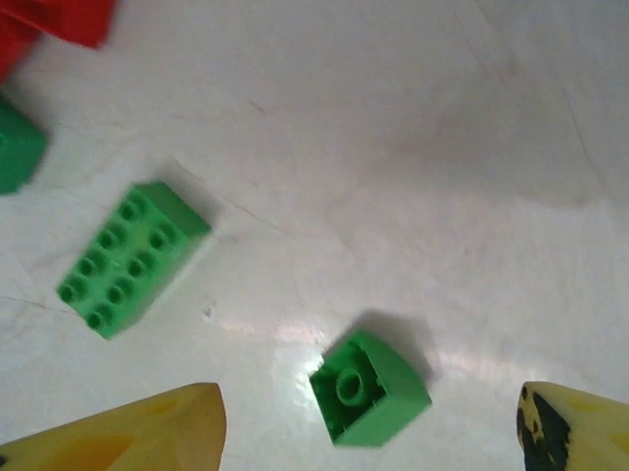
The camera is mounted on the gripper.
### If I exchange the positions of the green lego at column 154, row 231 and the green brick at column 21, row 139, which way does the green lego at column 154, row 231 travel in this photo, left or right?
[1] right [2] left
2

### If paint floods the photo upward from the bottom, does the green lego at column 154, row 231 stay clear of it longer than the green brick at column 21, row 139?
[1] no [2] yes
1

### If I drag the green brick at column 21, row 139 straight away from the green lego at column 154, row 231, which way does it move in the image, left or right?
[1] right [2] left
2

